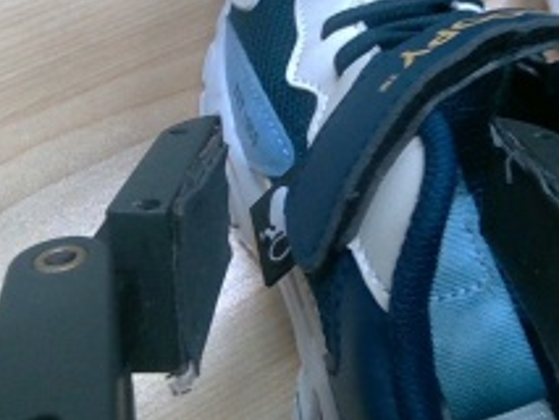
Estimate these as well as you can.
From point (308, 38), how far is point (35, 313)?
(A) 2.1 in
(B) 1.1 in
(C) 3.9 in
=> C
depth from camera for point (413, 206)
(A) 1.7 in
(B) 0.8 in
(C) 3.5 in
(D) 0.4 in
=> C
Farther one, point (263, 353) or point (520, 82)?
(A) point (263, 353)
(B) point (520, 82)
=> A
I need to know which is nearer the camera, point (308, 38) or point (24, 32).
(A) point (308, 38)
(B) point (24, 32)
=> A
